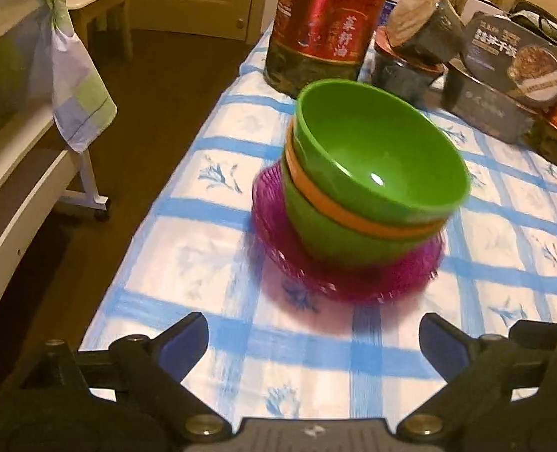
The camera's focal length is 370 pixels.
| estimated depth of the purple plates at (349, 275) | 293 millimetres |
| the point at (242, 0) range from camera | 1642 millimetres |
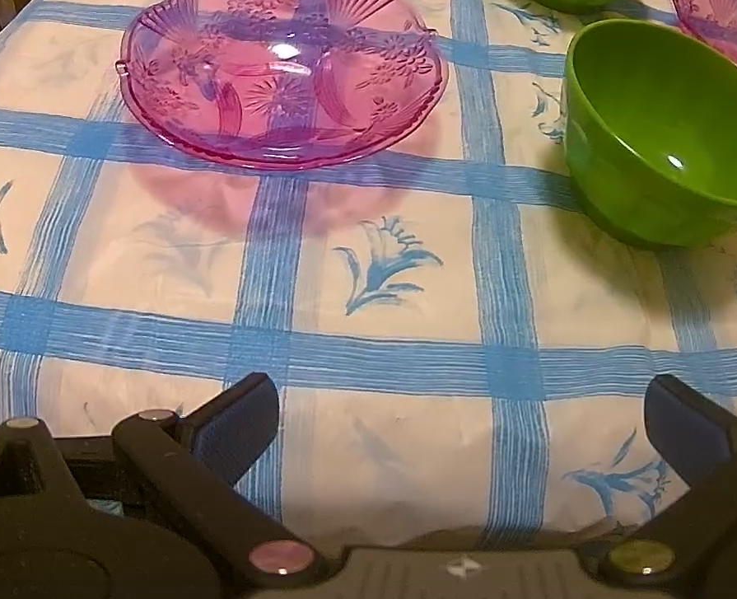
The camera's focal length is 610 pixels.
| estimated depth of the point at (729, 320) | 302 millimetres |
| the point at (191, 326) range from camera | 268 millimetres |
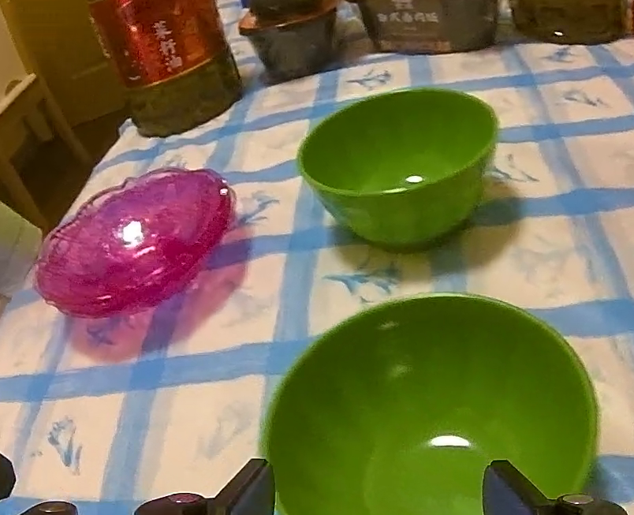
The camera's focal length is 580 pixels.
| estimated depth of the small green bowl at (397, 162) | 488 millimetres |
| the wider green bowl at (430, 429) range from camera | 303 millimetres |
